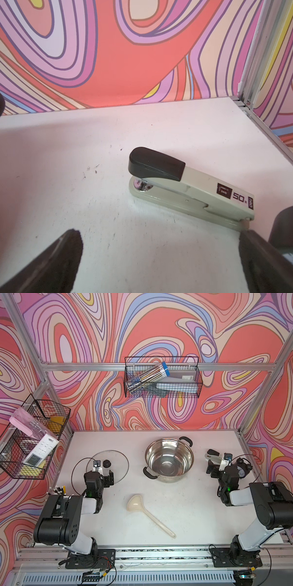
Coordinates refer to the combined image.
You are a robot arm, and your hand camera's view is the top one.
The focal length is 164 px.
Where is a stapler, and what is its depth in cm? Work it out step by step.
Position in the image: (190, 193)
Endpoints: (128, 167), (254, 210)
Size in the image = sqrt((254 - 128)^2 + (210 - 167)^2) = 133 px
Physical size: about 14.9 cm
Distance = focal length * physical size / size in the image = 164 * 14.9 / 133 = 18.4 cm
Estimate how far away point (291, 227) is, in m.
0.128
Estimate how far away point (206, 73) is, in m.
0.427
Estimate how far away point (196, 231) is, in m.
0.194
